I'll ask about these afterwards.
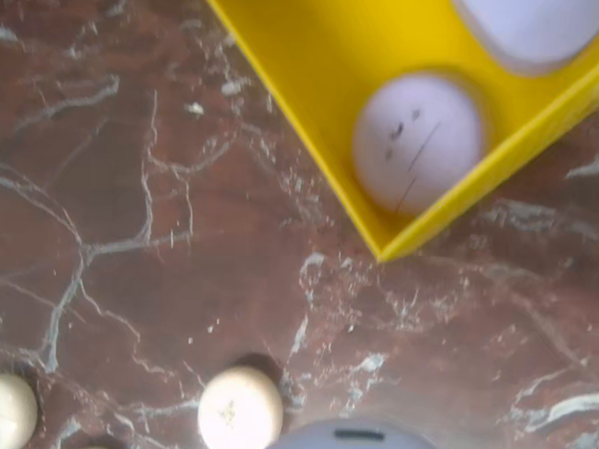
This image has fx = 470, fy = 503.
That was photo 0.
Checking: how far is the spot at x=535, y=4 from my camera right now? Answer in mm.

150

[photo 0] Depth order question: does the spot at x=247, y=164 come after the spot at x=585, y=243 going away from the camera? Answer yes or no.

yes

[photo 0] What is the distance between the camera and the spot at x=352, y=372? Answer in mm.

261

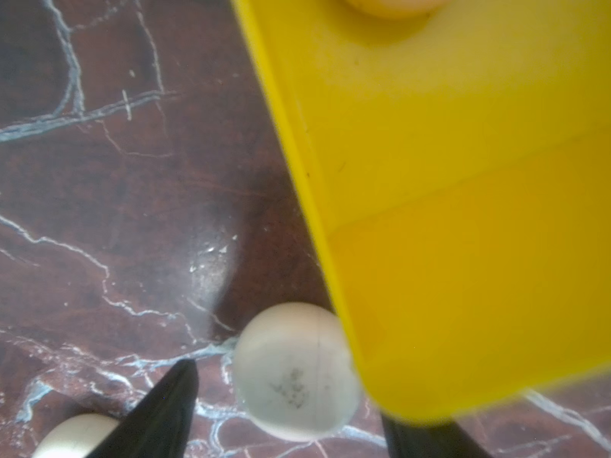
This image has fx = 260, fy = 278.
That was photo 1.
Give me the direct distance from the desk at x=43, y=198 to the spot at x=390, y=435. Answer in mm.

153

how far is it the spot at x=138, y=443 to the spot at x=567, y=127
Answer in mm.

148

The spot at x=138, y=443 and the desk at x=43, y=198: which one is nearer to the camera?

spot at x=138, y=443

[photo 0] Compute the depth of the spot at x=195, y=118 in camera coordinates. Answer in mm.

312

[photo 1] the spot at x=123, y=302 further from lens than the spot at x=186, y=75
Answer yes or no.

yes

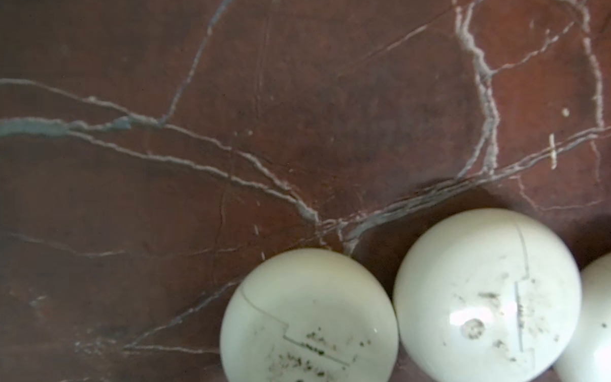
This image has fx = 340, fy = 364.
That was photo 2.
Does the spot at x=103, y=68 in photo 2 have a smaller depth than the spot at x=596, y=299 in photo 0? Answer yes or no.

yes

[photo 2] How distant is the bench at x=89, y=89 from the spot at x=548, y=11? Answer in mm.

122

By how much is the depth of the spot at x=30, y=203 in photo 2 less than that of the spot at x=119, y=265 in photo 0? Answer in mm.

223

